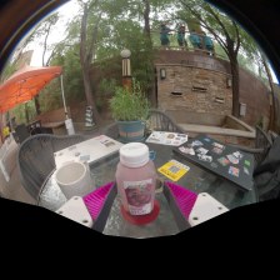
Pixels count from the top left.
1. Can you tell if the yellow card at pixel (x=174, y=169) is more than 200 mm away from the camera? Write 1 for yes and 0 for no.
1
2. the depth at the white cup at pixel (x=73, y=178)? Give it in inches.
9.1 in
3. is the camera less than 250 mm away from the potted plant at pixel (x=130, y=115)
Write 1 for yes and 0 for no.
0
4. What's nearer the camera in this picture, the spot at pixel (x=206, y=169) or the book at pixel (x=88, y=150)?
the spot at pixel (x=206, y=169)
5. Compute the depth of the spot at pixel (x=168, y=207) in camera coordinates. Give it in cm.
20.6 cm
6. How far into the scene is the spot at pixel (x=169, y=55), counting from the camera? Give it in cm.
236.4 cm
